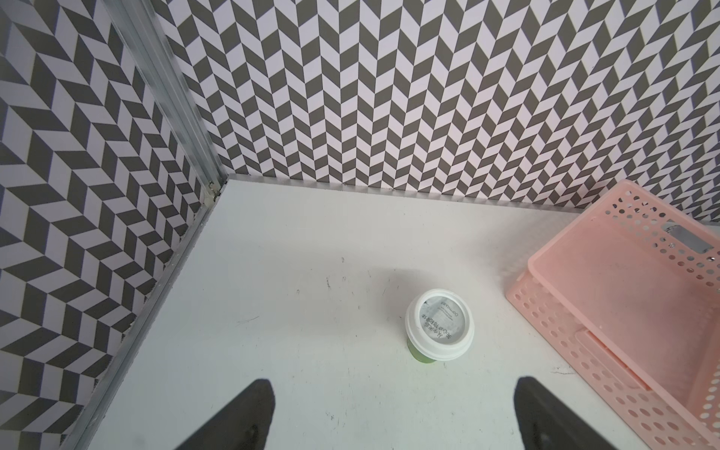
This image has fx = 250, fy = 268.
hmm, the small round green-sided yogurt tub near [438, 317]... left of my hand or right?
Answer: That's right.
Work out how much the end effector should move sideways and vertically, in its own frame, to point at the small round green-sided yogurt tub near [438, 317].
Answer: Go 6 centimetres right and 11 centimetres down.
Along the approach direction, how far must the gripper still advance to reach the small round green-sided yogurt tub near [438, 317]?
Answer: Looks like 15 centimetres.
